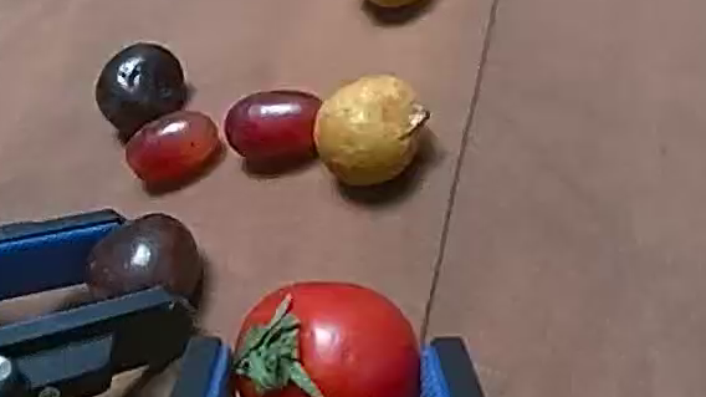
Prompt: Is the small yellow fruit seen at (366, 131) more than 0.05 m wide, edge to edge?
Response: No

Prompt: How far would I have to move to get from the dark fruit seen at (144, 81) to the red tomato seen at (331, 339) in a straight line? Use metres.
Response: 0.137

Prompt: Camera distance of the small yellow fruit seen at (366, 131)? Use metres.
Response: 0.176

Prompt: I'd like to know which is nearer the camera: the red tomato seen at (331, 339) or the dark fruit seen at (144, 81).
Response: red tomato

